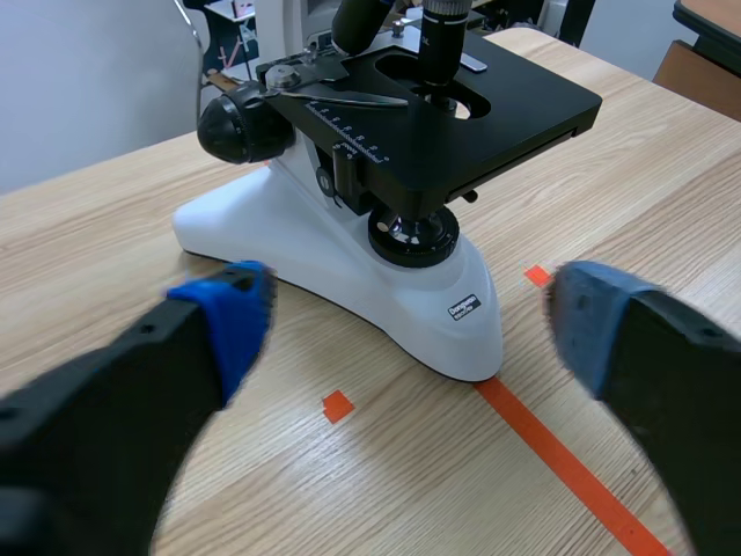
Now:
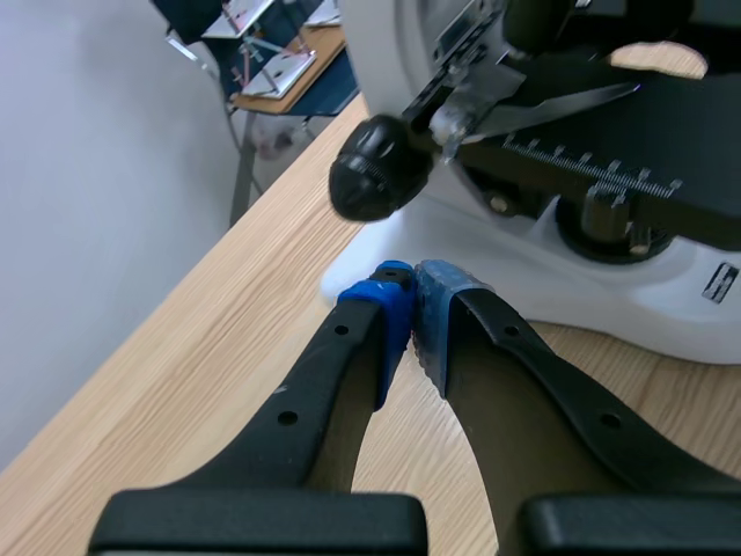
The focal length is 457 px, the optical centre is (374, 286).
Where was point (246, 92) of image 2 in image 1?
[225, 72]
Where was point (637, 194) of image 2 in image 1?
[362, 156]
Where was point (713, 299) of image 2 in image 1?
[453, 316]
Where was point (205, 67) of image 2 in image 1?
[195, 34]
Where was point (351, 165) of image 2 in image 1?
[226, 107]
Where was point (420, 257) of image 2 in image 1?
[263, 216]
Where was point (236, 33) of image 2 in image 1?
[235, 17]
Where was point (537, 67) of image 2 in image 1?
[362, 73]
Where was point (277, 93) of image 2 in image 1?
hidden
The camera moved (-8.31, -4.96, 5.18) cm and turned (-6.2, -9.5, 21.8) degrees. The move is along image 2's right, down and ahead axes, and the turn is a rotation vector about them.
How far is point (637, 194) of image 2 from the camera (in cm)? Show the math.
In image 1: (362, 156)
Lens distortion: small
Corrected for the turn = (362, 156) rotated by (6.2, 9.5, -21.8) degrees = (378, 102)
Parallax in x = 378 - 637 = -259 px
Pixels from centre = 378 - 374 = 4 px
Depth = (focal length * move right - pixels from centre * move ahead) / parallax = (457 * (-8.31) - 4 * 5.18) / (-259) = (-3797.67 - 20.72) / (-259) = -3818.39 / (-259) = 14.7 cm
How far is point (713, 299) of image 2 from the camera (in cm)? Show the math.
In image 1: (453, 316)
Lens distortion: small
Corrected for the turn = (453, 316) rotated by (6.2, 9.5, -21.8) degrees = (529, 220)
Parallax in x = 529 - 713 = -184 px
Pixels from centre = 529 - 374 = 155 px
Depth = (focal length * move right - pixels from centre * move ahead) / parallax = (457 * (-8.31) - 155 * 5.18) / (-184) = (-3797.67 - 802.9) / (-184) = -4600.57 / (-184) = 25.0 cm
